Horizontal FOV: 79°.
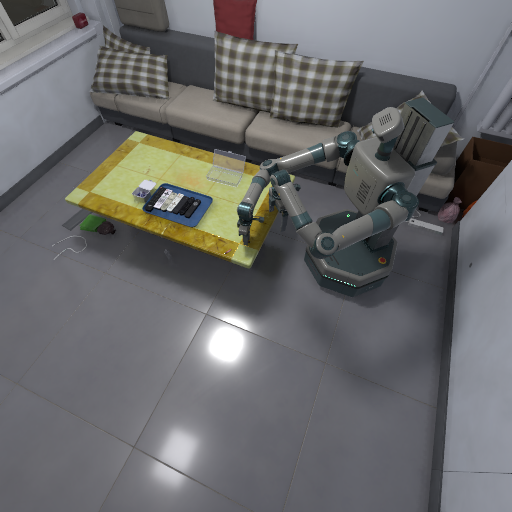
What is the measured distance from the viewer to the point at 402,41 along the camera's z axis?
2192mm

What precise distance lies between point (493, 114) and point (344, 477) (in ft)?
8.41

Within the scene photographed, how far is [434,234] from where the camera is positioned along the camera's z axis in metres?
2.40

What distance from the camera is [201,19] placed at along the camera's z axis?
2609mm

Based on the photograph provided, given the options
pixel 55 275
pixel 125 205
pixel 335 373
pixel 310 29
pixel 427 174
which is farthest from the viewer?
pixel 310 29

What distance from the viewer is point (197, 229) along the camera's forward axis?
184.9 centimetres

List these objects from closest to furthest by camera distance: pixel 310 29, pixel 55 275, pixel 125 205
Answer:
pixel 125 205 < pixel 55 275 < pixel 310 29

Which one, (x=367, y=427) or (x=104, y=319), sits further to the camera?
(x=104, y=319)

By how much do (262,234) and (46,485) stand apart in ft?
5.49

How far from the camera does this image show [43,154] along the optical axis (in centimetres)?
271.0

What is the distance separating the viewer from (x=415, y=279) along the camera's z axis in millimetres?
2182

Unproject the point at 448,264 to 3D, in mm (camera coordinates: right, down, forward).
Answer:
(1394, 62, 2251)

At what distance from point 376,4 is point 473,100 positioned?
3.235 feet

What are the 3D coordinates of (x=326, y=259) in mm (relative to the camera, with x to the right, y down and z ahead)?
(444, 22, 1960)

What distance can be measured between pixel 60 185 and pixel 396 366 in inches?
116.13

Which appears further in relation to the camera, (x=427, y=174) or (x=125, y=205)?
(x=125, y=205)

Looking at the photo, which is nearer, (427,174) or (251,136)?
(427,174)

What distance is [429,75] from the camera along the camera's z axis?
228.5cm

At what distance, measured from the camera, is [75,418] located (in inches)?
66.53

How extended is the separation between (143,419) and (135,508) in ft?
1.24

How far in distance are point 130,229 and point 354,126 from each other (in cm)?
201.4

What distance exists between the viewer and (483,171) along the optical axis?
225.1 cm

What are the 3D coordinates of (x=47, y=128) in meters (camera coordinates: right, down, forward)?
(-1.789, -1.094, 2.667)
